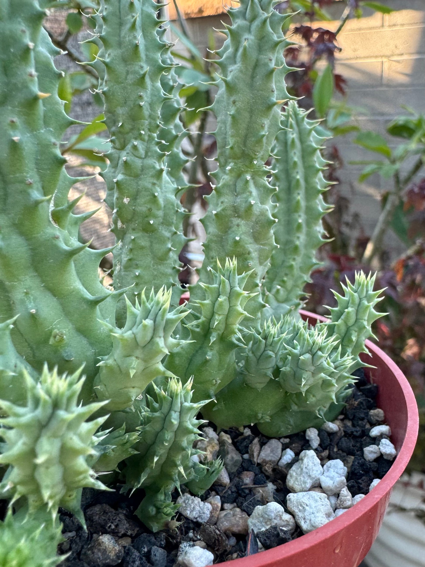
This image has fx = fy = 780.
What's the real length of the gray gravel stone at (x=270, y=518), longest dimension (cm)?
About 1.2 cm.

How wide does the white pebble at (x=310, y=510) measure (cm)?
About 1.1 cm.

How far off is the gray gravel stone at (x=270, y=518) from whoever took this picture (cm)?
About 21.2 cm.

